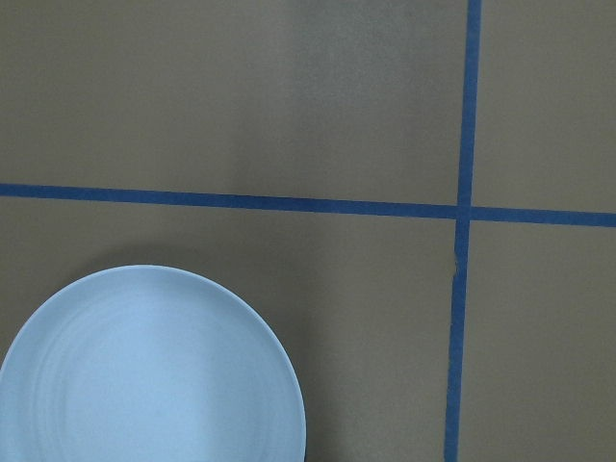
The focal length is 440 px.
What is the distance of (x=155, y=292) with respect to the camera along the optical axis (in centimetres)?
33.1

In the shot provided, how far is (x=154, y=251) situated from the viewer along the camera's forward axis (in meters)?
0.346

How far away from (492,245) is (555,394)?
0.383ft

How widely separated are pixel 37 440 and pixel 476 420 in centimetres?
32.8

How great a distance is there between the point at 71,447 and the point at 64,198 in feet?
0.626

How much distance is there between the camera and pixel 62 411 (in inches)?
13.31

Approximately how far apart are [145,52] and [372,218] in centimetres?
21.9

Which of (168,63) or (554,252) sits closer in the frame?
(554,252)

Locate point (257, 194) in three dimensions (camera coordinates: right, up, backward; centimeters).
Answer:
(-4.0, 2.7, -34.1)

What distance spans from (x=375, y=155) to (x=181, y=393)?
23.2 cm

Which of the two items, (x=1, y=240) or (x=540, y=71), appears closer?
(x=540, y=71)

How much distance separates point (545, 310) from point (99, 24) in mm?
405

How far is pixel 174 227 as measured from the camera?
1.131 ft

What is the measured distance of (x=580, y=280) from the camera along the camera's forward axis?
0.323 meters

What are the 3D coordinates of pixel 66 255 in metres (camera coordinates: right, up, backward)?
(-0.191, -0.021, -0.350)

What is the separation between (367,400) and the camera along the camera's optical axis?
33.2cm

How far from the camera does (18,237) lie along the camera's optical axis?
1.158ft

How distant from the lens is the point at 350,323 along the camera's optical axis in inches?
13.15

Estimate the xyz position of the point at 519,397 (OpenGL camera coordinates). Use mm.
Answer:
(153, -122, -325)

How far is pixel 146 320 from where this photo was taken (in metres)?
0.338

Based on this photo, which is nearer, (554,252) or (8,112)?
(554,252)
